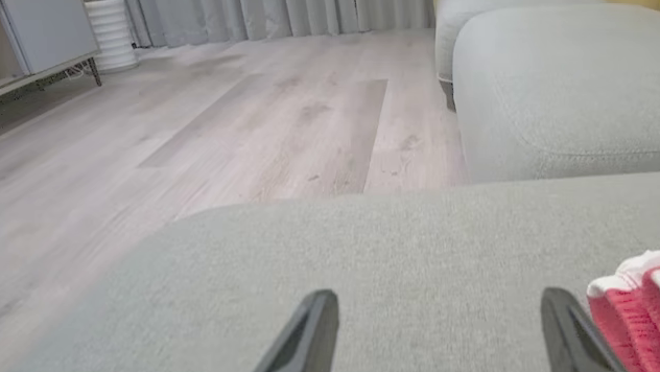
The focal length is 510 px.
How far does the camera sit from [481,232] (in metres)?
0.338

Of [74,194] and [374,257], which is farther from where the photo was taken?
[74,194]

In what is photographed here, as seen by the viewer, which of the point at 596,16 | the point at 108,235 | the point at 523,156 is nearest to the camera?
the point at 523,156

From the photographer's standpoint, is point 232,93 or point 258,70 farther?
point 258,70

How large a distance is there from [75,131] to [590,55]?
1950mm

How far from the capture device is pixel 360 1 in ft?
11.777

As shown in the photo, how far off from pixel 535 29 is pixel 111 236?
3.525ft

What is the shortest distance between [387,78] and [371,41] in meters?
0.998

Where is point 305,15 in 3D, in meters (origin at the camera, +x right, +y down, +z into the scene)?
(-0.138, -1.117, 3.680)

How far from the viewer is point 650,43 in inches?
33.35

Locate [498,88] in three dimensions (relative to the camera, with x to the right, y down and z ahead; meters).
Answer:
(0.274, -0.162, 0.830)

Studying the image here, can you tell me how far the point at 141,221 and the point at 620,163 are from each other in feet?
3.765

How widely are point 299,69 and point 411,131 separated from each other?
1198mm

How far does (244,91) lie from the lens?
246.3cm

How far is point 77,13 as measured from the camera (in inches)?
109.01

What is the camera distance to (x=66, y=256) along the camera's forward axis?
1.253 meters

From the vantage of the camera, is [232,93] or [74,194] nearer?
[74,194]

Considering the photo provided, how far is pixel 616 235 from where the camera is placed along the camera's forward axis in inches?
11.83

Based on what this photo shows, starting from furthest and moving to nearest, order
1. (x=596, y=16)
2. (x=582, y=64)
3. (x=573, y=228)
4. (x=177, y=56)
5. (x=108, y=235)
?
(x=177, y=56) → (x=108, y=235) → (x=596, y=16) → (x=582, y=64) → (x=573, y=228)

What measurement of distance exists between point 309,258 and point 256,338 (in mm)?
81

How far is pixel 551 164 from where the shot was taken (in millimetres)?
565

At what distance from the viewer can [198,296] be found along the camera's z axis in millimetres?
340

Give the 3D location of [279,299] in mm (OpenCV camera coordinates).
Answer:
(-30, 68, 314)
